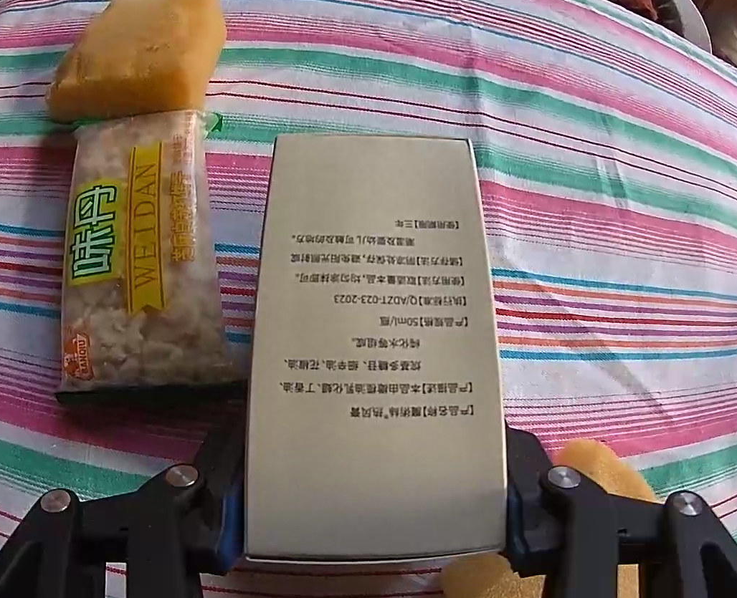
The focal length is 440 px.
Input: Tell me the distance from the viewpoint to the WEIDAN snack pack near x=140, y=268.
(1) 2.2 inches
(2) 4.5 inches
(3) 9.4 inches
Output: (2)
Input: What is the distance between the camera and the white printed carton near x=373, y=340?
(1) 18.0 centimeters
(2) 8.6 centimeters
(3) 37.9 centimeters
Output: (2)
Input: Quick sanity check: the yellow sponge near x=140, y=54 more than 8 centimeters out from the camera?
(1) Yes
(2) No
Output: (1)
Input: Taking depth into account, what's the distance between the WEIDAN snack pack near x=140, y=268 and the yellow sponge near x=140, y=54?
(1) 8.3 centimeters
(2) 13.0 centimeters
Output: (1)
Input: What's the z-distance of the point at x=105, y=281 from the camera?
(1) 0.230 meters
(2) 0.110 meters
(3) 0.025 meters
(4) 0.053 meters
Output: (2)
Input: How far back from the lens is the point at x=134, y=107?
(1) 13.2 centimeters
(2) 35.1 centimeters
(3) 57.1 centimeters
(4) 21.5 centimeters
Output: (1)
